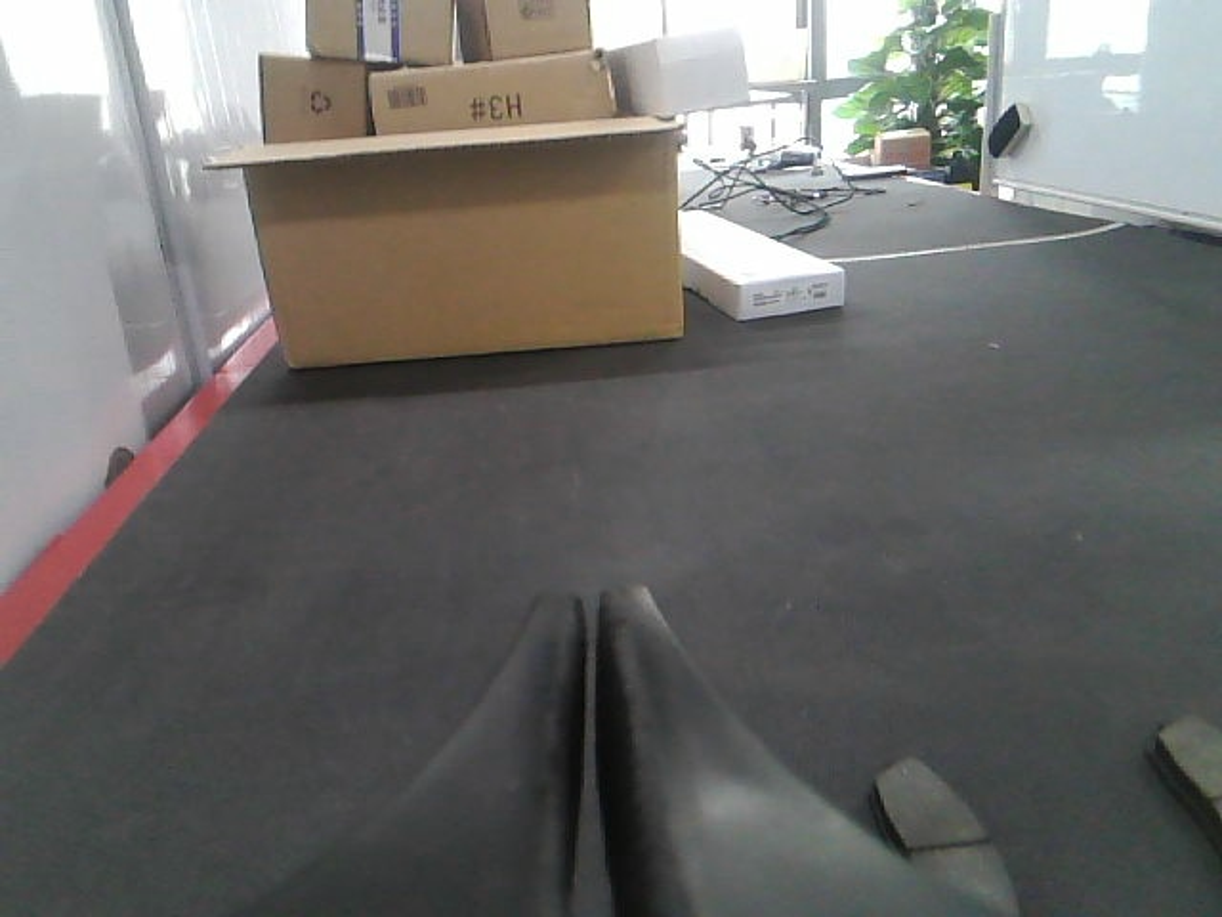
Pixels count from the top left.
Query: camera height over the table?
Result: 11.9 inches
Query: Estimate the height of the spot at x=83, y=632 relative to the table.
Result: 0.0 inches
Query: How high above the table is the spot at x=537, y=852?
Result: 9.8 inches
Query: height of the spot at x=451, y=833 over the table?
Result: 9.9 inches
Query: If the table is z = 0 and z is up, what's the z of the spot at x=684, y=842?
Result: 9.8 inches
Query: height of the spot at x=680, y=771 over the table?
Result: 9.7 inches
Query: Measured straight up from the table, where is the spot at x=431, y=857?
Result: 9.9 inches
